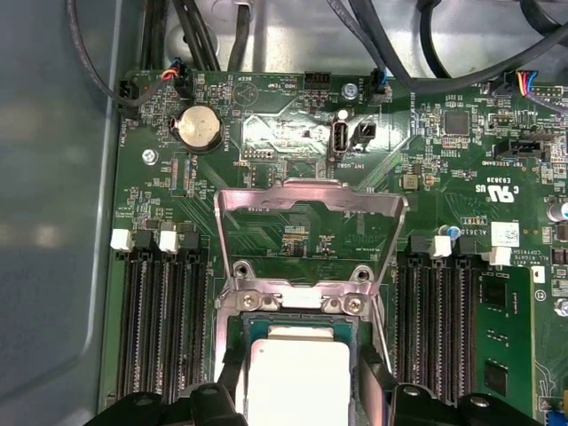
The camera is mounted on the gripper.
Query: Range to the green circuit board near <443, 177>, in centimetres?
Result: approximately 16.6 centimetres
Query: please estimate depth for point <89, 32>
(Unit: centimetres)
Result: approximately 14.5 centimetres
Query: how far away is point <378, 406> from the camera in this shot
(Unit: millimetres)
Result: approximately 113 millimetres
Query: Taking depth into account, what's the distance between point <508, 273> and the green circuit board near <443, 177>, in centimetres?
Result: approximately 5.2 centimetres
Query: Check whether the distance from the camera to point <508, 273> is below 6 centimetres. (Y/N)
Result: N
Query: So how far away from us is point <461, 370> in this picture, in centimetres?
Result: approximately 15.4 centimetres
